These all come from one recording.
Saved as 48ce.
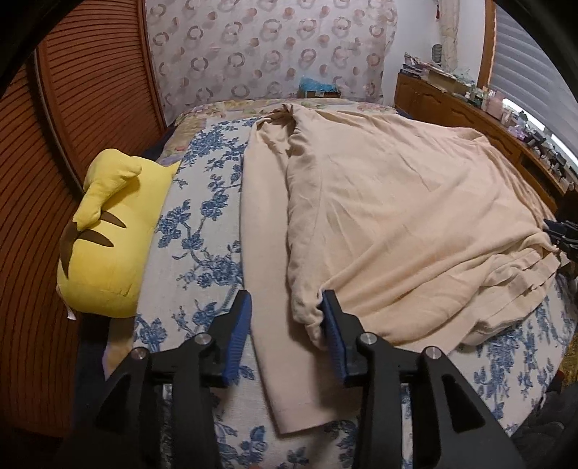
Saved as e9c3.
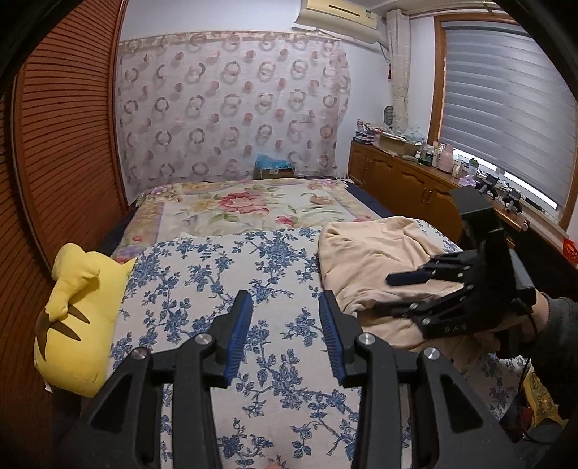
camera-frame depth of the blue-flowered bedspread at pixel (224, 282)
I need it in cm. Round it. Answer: 31
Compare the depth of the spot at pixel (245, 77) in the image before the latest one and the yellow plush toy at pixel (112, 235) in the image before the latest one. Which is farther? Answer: spot at pixel (245, 77) in the image before the latest one
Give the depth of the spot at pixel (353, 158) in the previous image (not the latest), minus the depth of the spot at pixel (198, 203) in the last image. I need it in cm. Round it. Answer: -94
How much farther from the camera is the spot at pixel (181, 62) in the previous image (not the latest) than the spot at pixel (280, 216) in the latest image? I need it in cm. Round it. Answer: 21
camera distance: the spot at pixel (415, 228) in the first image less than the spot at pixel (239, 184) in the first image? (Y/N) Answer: Y
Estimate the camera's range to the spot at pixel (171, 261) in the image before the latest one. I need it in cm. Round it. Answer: 15
